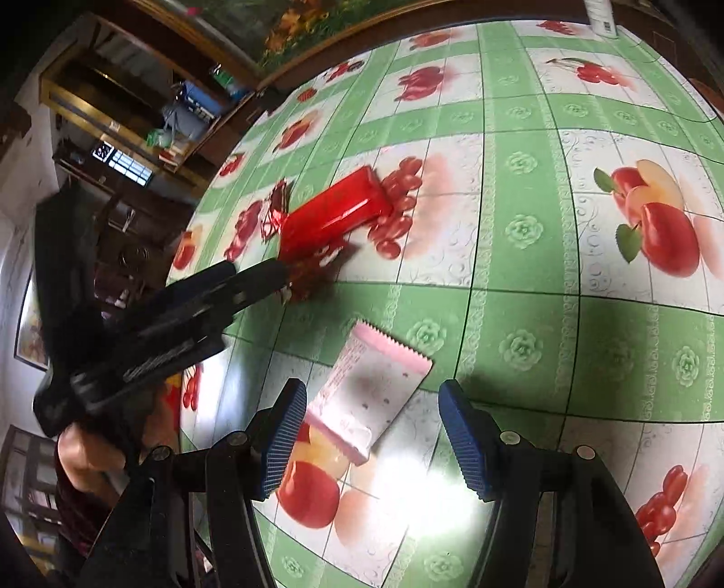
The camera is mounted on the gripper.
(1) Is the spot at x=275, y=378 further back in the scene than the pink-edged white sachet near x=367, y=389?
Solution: yes
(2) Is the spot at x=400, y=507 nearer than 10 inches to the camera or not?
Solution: yes
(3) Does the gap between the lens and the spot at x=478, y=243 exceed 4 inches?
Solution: yes
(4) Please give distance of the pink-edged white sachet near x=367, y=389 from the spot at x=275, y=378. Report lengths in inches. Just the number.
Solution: 3.2
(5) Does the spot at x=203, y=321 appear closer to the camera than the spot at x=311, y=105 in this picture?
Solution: yes
